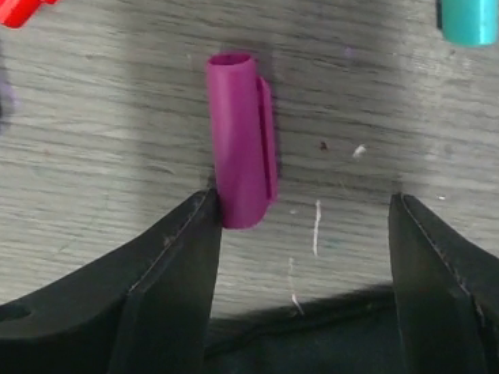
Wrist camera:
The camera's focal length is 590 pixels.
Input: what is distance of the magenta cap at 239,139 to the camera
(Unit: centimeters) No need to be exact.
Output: 13
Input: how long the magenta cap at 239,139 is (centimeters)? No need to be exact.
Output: 4
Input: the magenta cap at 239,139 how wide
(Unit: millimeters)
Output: 15
